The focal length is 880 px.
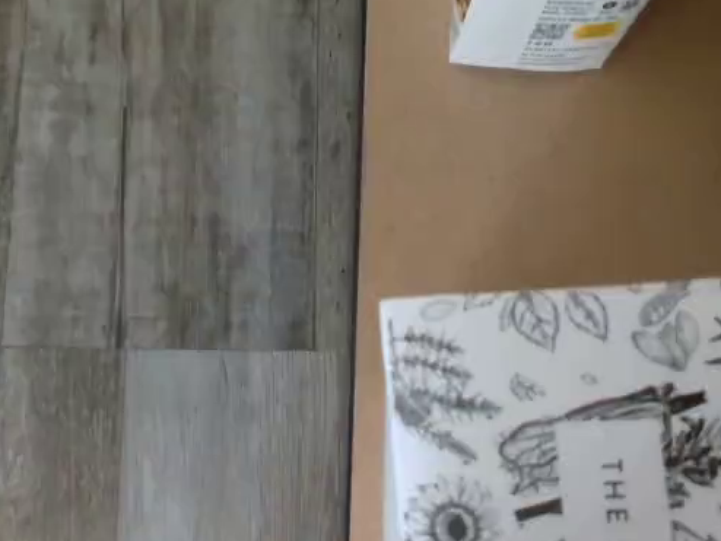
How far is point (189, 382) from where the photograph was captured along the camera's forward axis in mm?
385

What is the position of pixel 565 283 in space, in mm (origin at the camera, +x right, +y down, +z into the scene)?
(75, 5, 323)

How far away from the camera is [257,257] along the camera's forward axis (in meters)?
0.398

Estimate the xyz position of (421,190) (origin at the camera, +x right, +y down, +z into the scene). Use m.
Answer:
(0.023, -0.030, 0.330)

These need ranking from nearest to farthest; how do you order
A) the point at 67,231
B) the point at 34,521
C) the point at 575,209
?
the point at 575,209 → the point at 34,521 → the point at 67,231

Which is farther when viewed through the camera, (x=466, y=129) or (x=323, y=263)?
(x=323, y=263)

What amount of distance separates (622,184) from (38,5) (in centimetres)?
27.7

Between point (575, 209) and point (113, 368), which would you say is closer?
point (575, 209)

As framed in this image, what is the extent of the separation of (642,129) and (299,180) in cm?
15.3

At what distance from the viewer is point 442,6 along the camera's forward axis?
0.343 metres

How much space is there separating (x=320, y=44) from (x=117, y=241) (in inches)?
5.16

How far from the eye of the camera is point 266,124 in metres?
0.411

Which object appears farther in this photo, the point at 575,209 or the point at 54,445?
the point at 54,445

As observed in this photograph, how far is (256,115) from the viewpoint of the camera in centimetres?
41.2

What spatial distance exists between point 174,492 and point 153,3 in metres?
0.224

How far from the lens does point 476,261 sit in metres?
0.325

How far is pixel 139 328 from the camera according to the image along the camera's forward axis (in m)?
0.389

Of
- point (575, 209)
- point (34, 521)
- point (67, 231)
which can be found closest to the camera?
point (575, 209)

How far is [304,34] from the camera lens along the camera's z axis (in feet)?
1.380

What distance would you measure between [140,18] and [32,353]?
0.162 metres

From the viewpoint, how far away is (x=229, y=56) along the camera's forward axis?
417mm

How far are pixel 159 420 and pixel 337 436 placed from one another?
0.078 m

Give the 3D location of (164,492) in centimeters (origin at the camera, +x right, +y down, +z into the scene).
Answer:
(-8.4, 9.5, 37.5)
